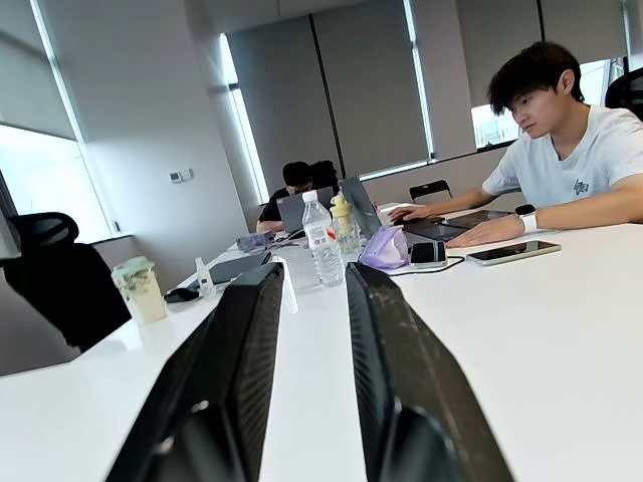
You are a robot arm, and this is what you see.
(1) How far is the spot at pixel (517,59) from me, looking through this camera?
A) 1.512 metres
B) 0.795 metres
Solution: B) 0.795 metres
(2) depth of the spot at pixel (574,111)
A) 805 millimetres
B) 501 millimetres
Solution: A) 805 millimetres
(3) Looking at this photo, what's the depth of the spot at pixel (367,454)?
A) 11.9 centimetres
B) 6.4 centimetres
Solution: B) 6.4 centimetres
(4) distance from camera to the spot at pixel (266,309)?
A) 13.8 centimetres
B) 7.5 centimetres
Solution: B) 7.5 centimetres
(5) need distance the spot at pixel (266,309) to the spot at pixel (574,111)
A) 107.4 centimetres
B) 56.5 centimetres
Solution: A) 107.4 centimetres
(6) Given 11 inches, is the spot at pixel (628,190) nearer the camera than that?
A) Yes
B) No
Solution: B) No
